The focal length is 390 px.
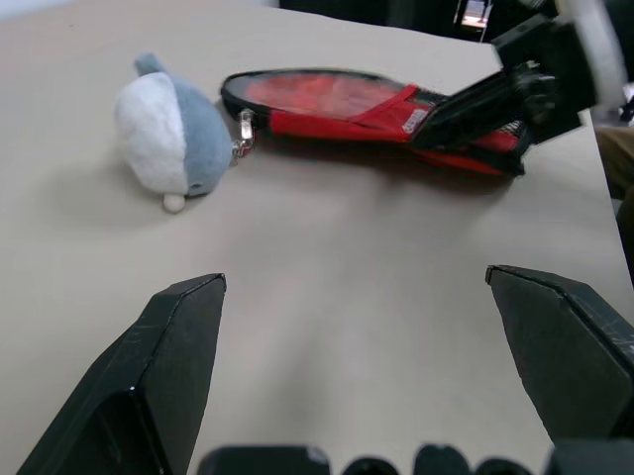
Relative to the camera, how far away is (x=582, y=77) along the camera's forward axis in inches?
7.62

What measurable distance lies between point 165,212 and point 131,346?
19.2 centimetres

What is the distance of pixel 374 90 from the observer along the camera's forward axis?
33.2 centimetres

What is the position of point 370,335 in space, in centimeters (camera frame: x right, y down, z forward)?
(2.5, 4.6, 18.4)

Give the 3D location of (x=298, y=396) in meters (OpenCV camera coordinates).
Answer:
(-0.008, 0.065, 0.161)

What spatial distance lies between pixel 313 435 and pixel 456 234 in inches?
6.07

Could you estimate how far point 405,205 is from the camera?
0.868 ft

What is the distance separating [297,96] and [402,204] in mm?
128

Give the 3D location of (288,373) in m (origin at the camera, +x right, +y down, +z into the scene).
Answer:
(-0.012, 0.058, 0.168)

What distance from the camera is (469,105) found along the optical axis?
23.0 centimetres

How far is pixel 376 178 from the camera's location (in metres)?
0.285

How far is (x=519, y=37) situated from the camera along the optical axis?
0.199 meters

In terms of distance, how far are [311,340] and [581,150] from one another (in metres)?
0.302

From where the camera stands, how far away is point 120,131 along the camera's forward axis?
0.224m

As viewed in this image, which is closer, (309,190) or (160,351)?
(160,351)

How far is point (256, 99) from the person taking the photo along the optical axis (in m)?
0.305

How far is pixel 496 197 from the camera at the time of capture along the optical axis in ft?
0.908

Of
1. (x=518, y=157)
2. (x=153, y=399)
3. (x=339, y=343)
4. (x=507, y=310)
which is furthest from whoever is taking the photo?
(x=518, y=157)

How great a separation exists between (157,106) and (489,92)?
18.9cm

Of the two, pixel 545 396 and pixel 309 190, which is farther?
pixel 309 190

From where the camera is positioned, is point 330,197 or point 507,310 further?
point 330,197

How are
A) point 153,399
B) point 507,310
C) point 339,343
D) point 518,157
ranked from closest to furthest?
1. point 153,399
2. point 507,310
3. point 339,343
4. point 518,157

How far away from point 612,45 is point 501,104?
0.053 metres
